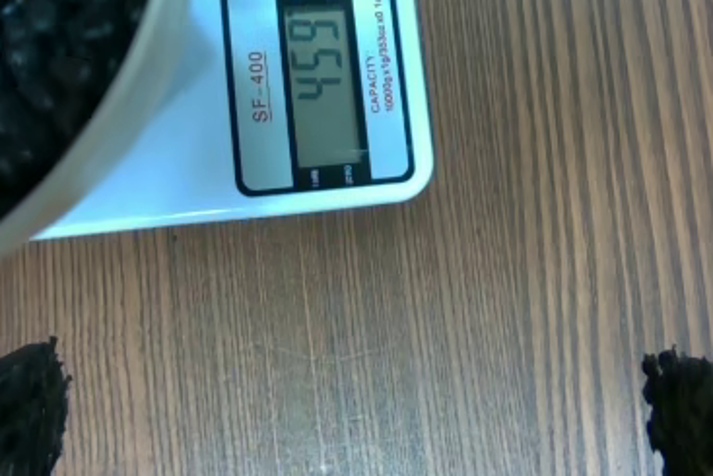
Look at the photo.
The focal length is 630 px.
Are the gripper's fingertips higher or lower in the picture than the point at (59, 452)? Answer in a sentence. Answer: The gripper's fingertips are higher in the picture.
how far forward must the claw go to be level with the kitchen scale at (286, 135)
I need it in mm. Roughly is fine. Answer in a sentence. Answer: Depth-wise, along the approach, the kitchen scale lies in front of the fingers by 111 mm.
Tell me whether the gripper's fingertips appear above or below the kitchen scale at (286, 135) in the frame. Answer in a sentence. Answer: The gripper's fingertips appear below the kitchen scale at (286, 135) in the frame.
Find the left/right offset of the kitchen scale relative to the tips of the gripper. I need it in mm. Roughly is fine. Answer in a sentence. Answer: Laterally, the kitchen scale lies away from the gripper tips by 27 mm left.
